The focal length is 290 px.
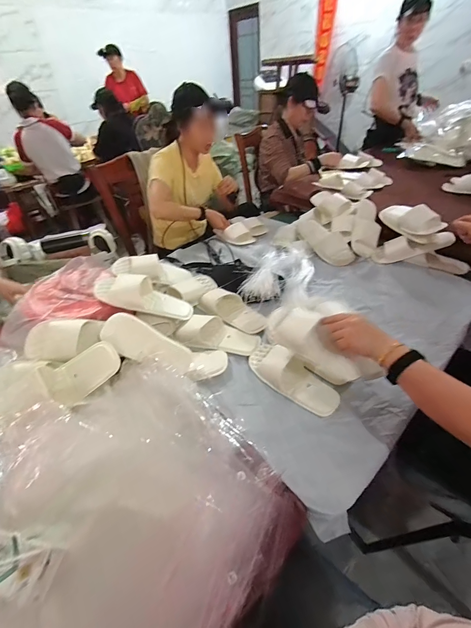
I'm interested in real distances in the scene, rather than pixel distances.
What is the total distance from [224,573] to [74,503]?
259mm

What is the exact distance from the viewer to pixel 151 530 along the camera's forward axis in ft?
1.472

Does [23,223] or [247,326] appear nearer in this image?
[247,326]

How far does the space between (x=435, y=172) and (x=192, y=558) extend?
1.623 m

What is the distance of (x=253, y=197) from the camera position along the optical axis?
68.33 inches

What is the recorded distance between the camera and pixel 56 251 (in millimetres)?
1276

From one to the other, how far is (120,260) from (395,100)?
5.548 ft

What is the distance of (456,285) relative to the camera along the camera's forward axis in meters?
0.850

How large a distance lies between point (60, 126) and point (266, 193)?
1.434 m

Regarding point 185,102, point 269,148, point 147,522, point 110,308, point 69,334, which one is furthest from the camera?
point 269,148

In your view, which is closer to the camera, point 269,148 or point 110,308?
point 110,308

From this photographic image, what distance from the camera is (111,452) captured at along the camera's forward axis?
0.506 m

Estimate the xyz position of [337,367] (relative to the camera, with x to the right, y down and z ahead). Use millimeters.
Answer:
(211, 111, 600)

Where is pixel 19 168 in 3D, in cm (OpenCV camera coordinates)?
(-157.9, -106.6, 212.3)

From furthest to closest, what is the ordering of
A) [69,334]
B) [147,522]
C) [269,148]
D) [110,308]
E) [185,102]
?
[269,148] > [185,102] > [110,308] > [69,334] > [147,522]

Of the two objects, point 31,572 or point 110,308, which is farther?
point 110,308

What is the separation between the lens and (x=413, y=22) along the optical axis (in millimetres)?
1386

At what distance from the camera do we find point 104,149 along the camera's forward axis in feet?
7.164

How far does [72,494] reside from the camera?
47.5 cm

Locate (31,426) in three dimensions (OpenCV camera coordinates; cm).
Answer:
(-36.5, 20.2, 52.0)

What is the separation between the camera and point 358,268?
3.224 ft

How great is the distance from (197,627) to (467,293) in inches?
38.23

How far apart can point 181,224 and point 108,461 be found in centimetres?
101.4
